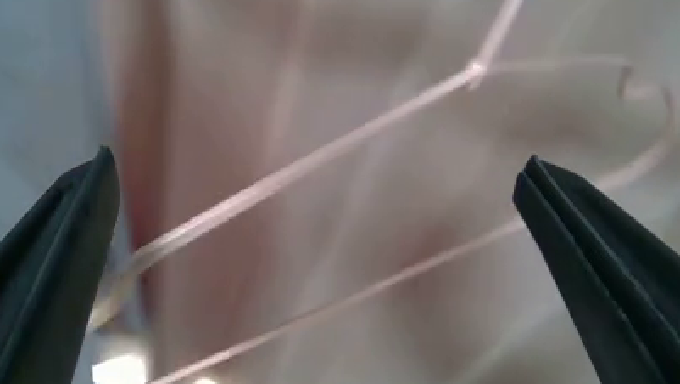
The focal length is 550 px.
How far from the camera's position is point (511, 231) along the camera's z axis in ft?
1.704

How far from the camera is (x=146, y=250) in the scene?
627 mm

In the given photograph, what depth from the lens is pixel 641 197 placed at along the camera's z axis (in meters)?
0.476

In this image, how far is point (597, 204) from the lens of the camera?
12.5cm

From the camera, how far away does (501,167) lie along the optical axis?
45.8 centimetres

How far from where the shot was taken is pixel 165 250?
621mm

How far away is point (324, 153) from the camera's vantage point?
1.552 ft
